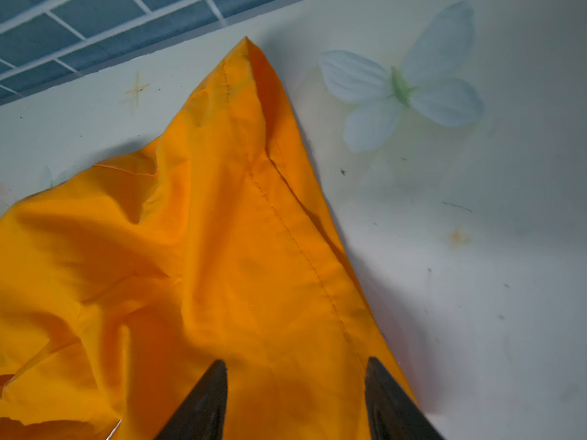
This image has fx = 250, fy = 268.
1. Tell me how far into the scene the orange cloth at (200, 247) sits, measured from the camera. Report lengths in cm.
About 18.4 centimeters
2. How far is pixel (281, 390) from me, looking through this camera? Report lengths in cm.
About 16.6 centimeters
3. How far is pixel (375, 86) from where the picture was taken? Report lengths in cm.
About 19.3 centimeters
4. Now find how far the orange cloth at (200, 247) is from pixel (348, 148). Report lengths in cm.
About 13.2 centimeters
